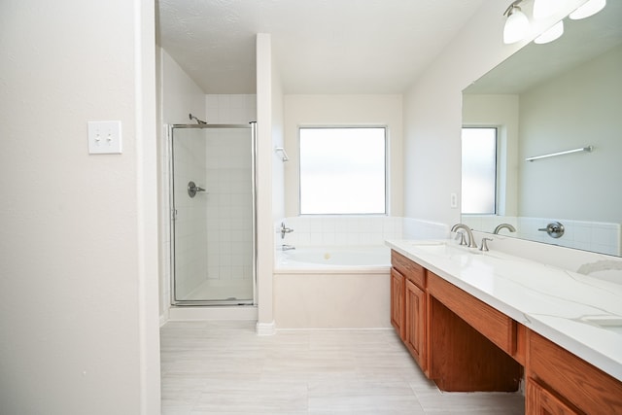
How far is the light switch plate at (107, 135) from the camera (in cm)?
109.6
